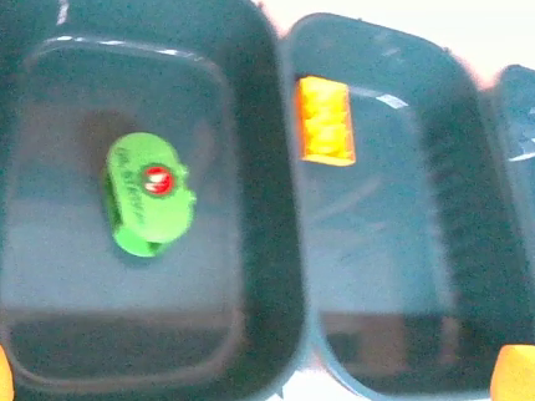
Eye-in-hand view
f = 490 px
the yellow-orange brick left or right of hand: right
the green lego forward separation from the gripper tips along the approach axis: 16.2 centimetres
the green lego horizontal side vs hand: left
gripper approach distance the yellow-orange brick: 26.5 centimetres
